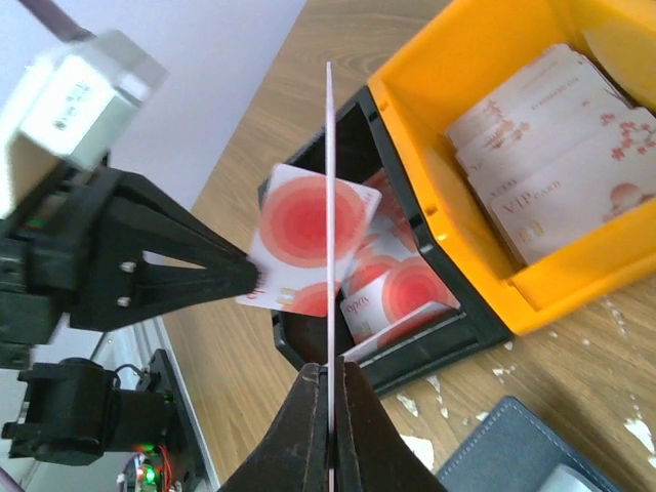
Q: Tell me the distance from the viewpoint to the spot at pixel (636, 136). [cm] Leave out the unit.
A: 19.7
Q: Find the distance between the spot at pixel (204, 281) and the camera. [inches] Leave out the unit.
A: 8.2
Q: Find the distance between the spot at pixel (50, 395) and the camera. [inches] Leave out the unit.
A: 14.1
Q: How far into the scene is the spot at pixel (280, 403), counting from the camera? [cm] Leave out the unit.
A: 34.2
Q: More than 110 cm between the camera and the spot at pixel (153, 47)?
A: No
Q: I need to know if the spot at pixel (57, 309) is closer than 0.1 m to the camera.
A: No
